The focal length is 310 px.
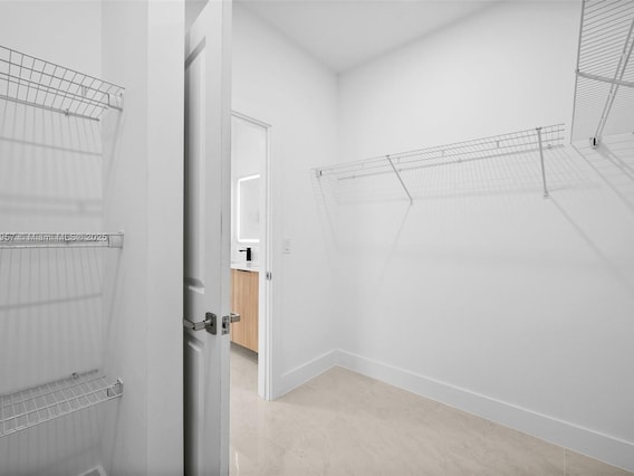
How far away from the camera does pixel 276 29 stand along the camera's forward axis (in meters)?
2.26

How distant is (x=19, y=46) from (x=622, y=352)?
10.1ft

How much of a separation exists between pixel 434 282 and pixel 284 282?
113 cm

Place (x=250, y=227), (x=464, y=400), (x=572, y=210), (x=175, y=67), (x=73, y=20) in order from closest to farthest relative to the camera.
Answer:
(x=175, y=67), (x=73, y=20), (x=572, y=210), (x=464, y=400), (x=250, y=227)

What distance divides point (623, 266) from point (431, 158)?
1263 mm

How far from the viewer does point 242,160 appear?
3.65m

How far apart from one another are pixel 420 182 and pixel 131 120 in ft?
6.20

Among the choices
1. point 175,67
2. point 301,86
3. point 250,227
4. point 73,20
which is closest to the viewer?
point 175,67

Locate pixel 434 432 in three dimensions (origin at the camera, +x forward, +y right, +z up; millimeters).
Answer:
(1846, 717, -1183)

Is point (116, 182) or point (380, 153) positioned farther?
point (380, 153)

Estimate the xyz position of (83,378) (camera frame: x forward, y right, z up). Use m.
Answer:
(1.32, -1.00, -0.60)

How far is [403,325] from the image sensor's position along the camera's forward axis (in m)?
2.42

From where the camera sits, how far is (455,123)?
2.15 meters

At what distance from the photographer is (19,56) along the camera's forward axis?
1.18 meters

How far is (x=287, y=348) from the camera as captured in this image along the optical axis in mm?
2363

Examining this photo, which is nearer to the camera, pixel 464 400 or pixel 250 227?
pixel 464 400

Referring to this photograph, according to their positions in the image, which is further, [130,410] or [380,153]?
[380,153]

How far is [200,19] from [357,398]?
2373 millimetres

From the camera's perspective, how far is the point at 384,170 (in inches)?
99.0

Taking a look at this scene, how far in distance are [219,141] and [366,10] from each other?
68.9 inches

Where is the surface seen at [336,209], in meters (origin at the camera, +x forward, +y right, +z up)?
(2.81, 0.18, 0.26)

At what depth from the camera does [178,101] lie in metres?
1.07

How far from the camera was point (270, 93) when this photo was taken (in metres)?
2.24
